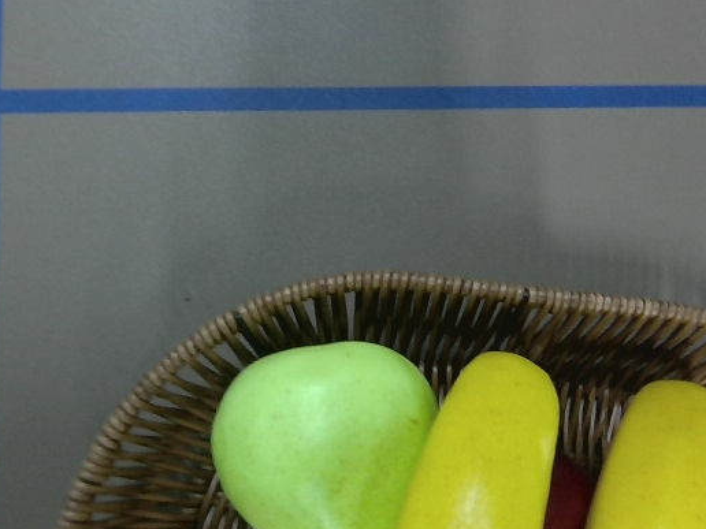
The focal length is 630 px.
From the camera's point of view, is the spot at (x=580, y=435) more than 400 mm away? no
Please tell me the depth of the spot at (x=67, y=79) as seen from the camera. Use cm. I'd say 25.7 cm.
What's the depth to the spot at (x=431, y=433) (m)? 0.191 m from the camera.
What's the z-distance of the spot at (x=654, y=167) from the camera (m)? Its depth is about 0.282 m.
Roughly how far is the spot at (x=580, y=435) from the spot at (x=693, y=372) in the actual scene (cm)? Looks like 5.0 cm.
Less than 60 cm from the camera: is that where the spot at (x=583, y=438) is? yes
